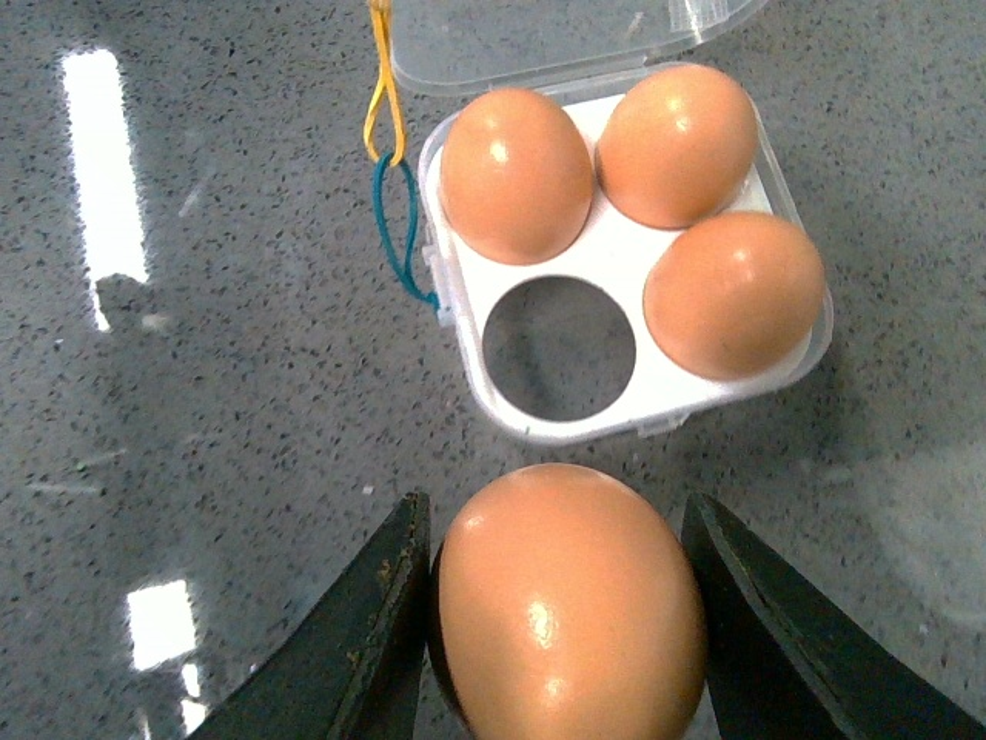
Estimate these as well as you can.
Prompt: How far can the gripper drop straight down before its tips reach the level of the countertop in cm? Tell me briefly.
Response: The drop is 8.0 cm.

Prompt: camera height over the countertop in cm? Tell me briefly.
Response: The camera is at 18.3 cm.

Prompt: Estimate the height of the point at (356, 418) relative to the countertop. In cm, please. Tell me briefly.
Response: It's 0.0 cm up.

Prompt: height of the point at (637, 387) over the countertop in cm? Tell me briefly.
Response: It's 3.2 cm up.

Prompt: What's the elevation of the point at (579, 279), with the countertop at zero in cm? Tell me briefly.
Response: It's 3.1 cm up.

